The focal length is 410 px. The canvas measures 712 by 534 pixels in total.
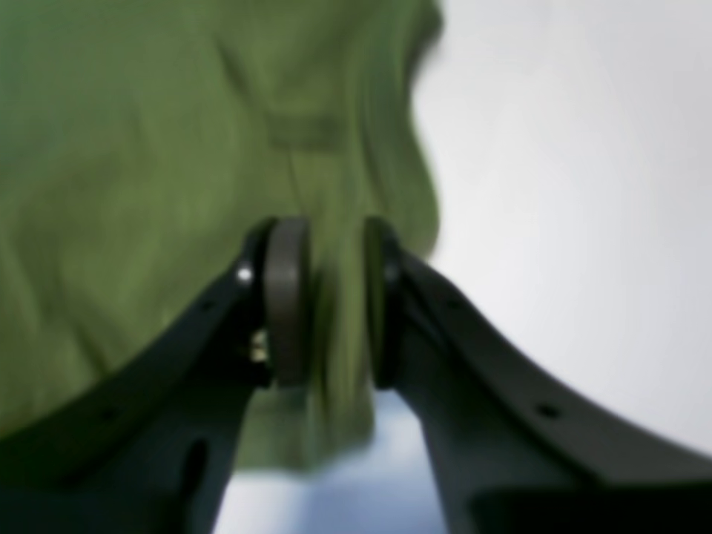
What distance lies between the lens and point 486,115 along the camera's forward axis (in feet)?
0.623

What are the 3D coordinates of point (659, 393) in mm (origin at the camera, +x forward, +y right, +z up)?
(175, 127, -53)

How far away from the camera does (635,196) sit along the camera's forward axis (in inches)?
7.23

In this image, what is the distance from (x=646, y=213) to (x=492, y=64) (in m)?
0.095

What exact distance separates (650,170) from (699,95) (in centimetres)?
4.0

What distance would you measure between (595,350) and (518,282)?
0.139 ft

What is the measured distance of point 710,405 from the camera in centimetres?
17.3

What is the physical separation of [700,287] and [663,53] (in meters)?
0.105

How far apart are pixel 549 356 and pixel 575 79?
12.5 cm

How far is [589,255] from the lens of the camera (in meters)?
0.183

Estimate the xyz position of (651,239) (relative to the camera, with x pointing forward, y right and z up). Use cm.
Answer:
(18.2, 12.8, 1.2)

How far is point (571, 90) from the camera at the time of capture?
0.188 meters

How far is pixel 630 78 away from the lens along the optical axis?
0.187 metres

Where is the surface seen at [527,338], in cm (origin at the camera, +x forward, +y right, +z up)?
(18.0, 7.4, -3.1)

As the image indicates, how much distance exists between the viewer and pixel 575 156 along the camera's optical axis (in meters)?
0.186

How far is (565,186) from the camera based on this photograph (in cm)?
18.6

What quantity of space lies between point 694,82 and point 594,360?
0.429 ft

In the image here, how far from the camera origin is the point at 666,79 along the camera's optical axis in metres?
0.186
